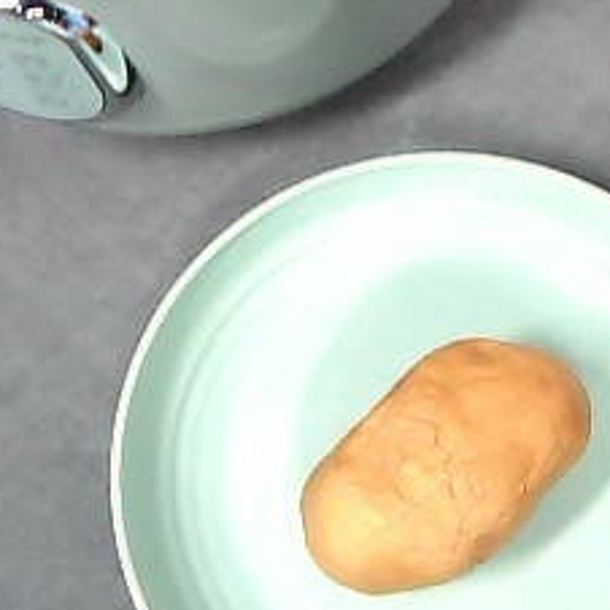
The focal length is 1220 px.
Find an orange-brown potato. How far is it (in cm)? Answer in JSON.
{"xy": [430, 484], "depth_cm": 33.3}
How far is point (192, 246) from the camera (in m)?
0.44
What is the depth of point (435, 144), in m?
0.43
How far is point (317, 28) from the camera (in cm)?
37.3
